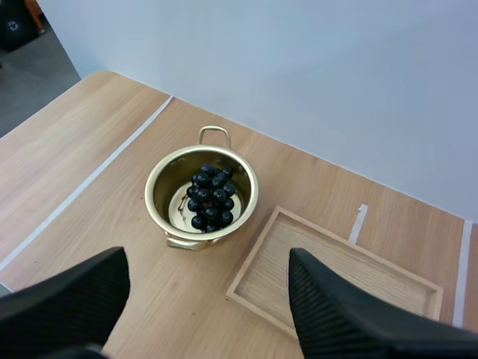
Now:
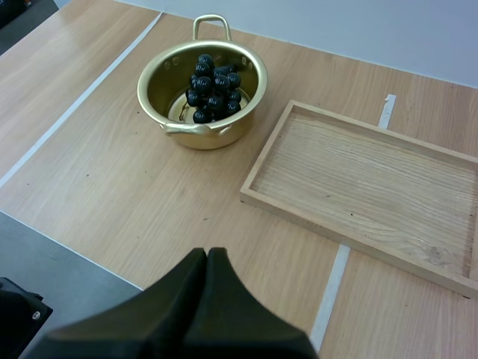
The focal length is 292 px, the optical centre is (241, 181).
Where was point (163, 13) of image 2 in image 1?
[173, 97]
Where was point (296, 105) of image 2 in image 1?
[282, 212]
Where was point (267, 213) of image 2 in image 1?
[247, 313]
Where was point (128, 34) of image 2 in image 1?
[140, 114]
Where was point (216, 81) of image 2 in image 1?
[215, 193]
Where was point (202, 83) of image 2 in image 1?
[202, 194]
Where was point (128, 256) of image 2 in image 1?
[121, 345]
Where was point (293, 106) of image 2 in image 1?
[279, 213]
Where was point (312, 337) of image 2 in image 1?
out of view
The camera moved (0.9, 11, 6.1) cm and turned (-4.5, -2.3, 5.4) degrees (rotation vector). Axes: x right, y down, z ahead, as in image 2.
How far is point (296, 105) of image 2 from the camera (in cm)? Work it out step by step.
Match in image 1: (282, 212)
Lens distortion: small
Without the rotation = (282, 212) rotated by (4.5, 2.3, -5.4) degrees = (295, 185)
Disparity in y = 185 - 105 = 80 px
Pixels from centre = 185 - 181 = 4 px
Depth = (focal length * move down - pixels from centre * move ahead) / disparity = (292 * 11 - 4 * 6.1) / 80 = (3212 - 24.4) / 80 = 3187.6 / 80 = 39.8 cm
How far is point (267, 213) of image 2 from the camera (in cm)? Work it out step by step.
Match in image 1: (247, 313)
Lens distortion: small
Without the rotation = (247, 313) rotated by (4.5, 2.3, -5.4) degrees = (269, 285)
Disparity in y = 285 - 213 = 72 px
Pixels from centre = 285 - 181 = 104 px
Depth = (focal length * move down - pixels from centre * move ahead) / disparity = (292 * 11 - 104 * 6.1) / 72 = (3212 - 634.4) / 72 = 2577.6 / 72 = 35.8 cm
